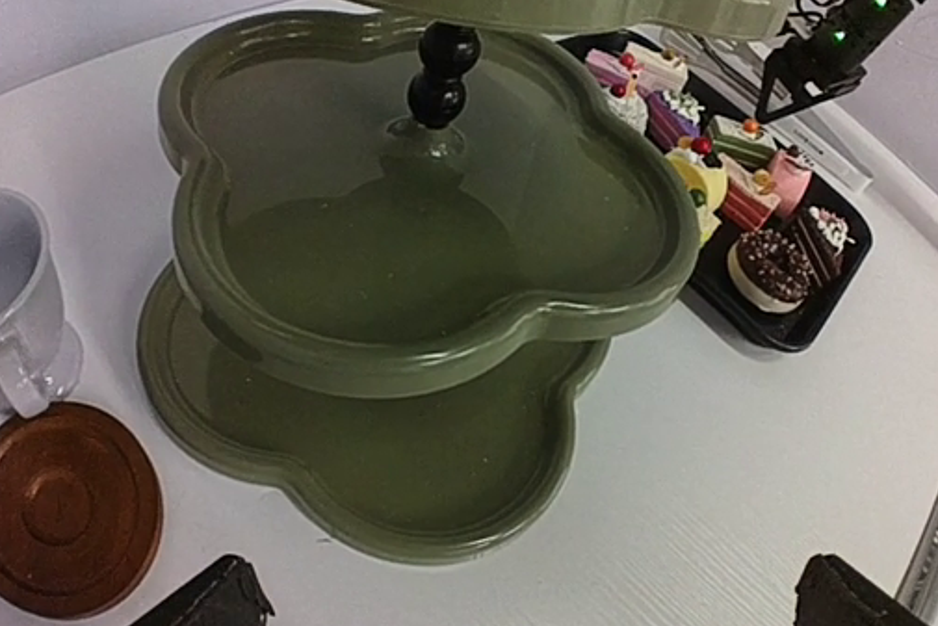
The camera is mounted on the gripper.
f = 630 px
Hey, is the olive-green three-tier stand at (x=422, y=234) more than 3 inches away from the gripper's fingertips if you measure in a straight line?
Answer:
Yes.
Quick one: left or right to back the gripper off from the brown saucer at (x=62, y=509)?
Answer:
right
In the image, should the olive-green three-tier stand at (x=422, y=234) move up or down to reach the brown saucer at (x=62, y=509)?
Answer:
down
